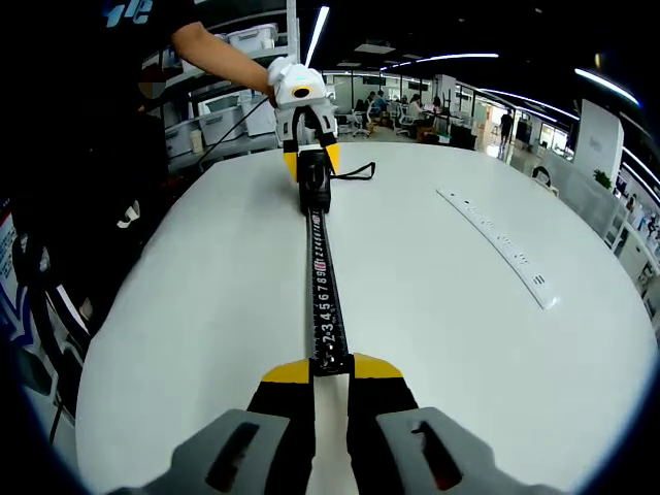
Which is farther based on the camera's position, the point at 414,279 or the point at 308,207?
the point at 308,207

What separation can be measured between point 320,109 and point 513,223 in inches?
15.26

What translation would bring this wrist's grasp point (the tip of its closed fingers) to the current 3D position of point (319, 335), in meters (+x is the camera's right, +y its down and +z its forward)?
(-0.013, -0.010, 0.008)

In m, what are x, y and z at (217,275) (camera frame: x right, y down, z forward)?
(-0.132, 0.025, 0.223)

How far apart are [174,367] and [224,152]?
49.59 inches

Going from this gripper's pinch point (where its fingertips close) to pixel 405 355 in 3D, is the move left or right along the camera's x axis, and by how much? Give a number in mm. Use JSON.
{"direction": "right", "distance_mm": 52}

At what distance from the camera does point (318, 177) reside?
0.922 ft

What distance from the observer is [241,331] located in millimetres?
170

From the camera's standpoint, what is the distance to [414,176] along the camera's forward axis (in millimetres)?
428

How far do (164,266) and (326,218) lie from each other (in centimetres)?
24.4

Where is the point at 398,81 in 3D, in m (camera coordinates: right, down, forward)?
(1.789, -4.736, 4.410)

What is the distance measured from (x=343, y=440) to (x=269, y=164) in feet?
1.946

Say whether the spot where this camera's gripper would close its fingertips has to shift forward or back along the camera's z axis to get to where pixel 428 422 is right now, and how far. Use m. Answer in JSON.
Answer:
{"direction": "back", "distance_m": 0.079}

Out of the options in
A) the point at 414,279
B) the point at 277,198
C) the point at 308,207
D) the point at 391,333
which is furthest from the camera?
the point at 277,198

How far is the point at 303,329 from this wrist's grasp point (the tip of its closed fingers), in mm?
56

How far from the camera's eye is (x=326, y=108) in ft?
0.960

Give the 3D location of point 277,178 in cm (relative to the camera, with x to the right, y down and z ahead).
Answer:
(-11.9, -16.2, 43.9)

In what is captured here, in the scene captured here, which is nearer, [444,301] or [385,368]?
[385,368]

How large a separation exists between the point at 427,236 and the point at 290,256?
0.571ft

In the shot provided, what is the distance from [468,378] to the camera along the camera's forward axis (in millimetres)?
126

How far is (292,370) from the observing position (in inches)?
3.45

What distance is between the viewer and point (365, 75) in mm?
4401

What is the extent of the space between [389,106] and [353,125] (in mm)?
1491

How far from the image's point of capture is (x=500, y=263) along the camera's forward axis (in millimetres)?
220

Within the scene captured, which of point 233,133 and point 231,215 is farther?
point 233,133

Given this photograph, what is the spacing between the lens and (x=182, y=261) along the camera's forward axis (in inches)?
9.57

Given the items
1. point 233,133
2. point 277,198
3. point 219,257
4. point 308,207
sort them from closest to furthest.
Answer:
point 219,257, point 308,207, point 277,198, point 233,133
